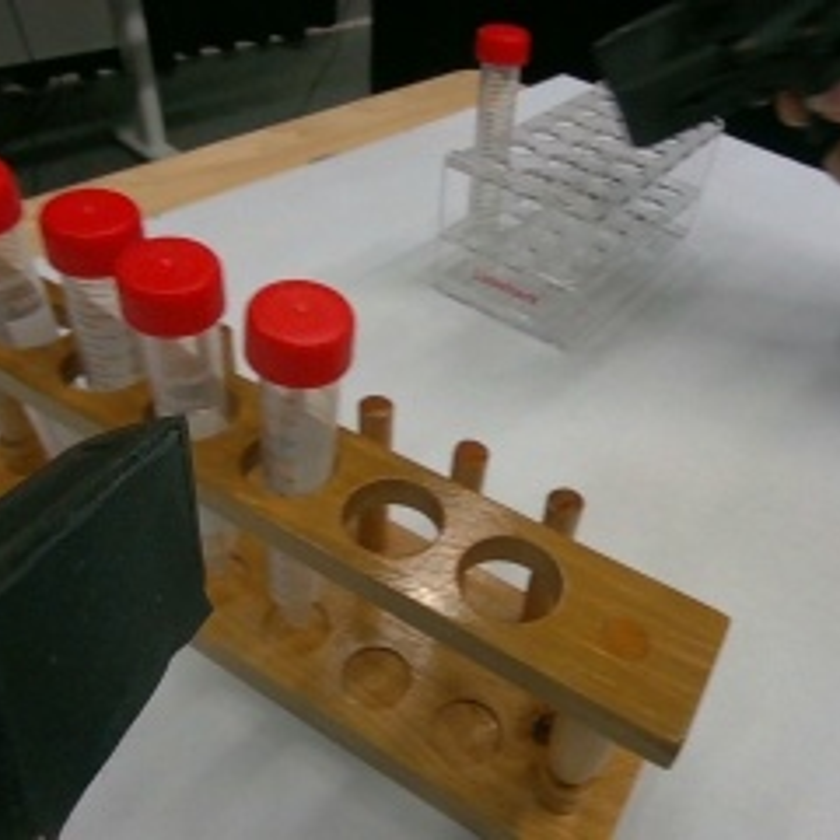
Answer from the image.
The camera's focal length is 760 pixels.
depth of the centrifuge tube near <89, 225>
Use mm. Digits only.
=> 161
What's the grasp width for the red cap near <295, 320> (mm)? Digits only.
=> 20
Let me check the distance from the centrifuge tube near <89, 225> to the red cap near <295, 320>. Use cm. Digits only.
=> 5.6
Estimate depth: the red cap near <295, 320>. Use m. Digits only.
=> 0.146
